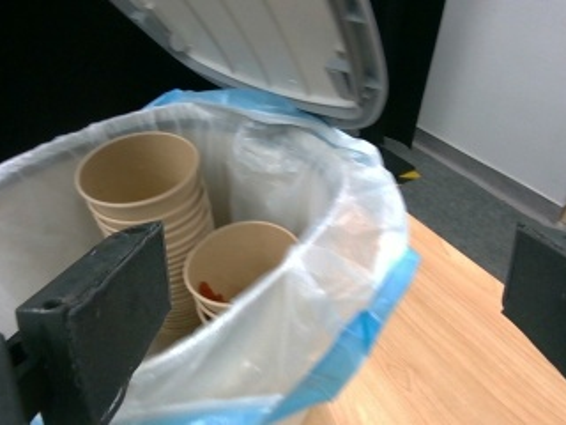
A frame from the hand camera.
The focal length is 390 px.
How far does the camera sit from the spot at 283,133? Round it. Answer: From the lens, the spot at 283,133 is about 26 cm away.
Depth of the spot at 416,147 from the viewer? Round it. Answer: From where the picture was taken, the spot at 416,147 is about 185 cm away.
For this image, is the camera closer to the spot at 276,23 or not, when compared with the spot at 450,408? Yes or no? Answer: Yes
